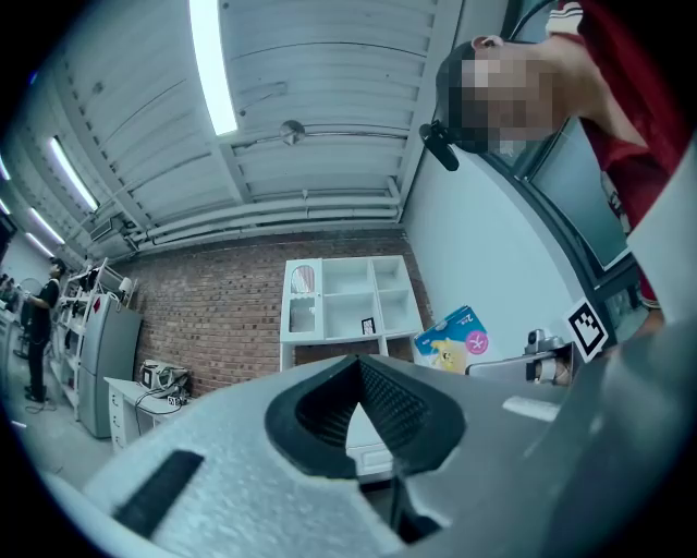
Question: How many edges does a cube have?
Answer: A cube has twelve edges.

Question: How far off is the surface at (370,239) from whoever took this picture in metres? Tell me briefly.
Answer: 1.91 metres from the camera.

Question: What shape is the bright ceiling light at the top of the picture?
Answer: A long, narrow rectangle

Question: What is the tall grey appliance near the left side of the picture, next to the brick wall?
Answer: A refrigerator

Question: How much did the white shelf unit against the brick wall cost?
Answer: Can't tell from the photo

